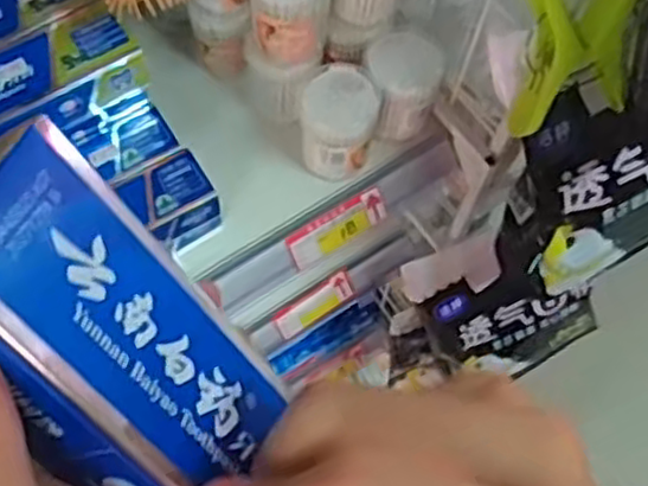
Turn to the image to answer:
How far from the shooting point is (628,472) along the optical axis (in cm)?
222.6

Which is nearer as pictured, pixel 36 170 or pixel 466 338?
pixel 36 170

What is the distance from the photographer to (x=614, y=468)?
7.292 feet

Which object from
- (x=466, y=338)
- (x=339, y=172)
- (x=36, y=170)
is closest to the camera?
(x=36, y=170)

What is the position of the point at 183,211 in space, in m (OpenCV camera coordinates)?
(-0.101, -0.022, 0.569)

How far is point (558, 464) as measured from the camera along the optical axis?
19.6cm

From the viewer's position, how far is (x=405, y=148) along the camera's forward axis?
0.678 metres

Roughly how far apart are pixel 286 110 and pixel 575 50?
247mm

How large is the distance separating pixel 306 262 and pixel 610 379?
1.849m

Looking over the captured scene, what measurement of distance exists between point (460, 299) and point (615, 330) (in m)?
1.595

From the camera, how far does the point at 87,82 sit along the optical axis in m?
0.548

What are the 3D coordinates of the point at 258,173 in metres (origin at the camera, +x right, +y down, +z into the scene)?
(-0.054, -0.056, 0.656)

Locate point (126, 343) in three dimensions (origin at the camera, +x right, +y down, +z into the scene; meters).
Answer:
(-0.051, 0.026, 0.205)

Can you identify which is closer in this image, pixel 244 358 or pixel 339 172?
pixel 244 358

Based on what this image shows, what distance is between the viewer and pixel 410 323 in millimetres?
896

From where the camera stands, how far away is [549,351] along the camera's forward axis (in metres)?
0.908

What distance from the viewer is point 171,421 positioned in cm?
21.1

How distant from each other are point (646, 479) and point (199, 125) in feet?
6.332

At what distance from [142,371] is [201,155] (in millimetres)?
467

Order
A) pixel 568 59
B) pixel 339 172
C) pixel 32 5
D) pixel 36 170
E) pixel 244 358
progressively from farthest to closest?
pixel 339 172 > pixel 32 5 > pixel 568 59 > pixel 244 358 > pixel 36 170

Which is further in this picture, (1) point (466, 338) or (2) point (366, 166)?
(1) point (466, 338)

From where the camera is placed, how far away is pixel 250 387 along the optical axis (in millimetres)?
242

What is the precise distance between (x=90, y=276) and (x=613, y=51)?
15.47 inches
